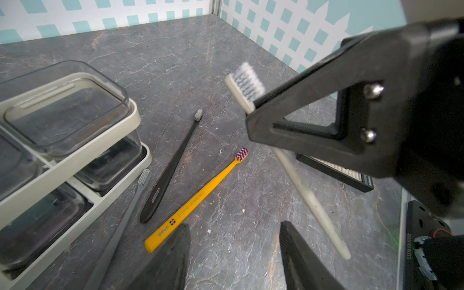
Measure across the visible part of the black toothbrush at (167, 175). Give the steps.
Real size ≈ 18.0 cm
Edges: (141, 222), (202, 115)
Size in pixels = √((202 - 141)² + (222 - 115)²) = 123 px
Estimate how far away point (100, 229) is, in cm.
18.0
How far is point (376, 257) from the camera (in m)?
0.242
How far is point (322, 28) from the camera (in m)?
0.450
